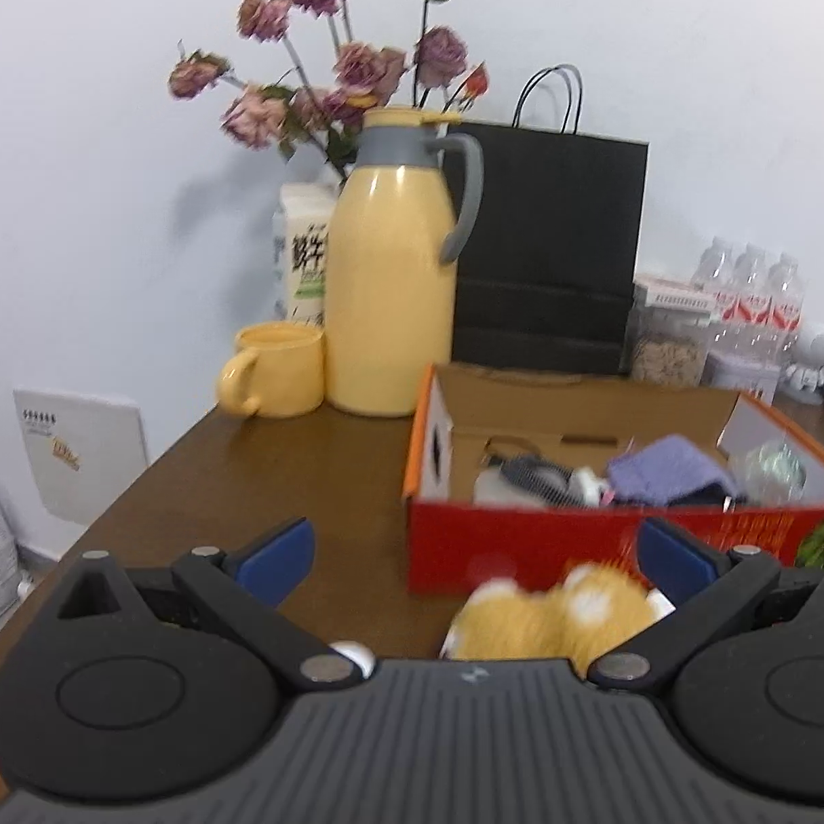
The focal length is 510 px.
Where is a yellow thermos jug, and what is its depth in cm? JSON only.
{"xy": [398, 241], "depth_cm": 46.0}
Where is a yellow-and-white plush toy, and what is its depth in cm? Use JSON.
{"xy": [598, 607], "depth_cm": 20.7}
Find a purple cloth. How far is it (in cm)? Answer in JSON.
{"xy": [666, 470], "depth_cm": 37.3}
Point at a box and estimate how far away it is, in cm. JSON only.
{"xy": [579, 421], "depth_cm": 48.9}
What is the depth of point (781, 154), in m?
0.634
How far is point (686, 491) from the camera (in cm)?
33.5
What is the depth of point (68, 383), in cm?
79.6
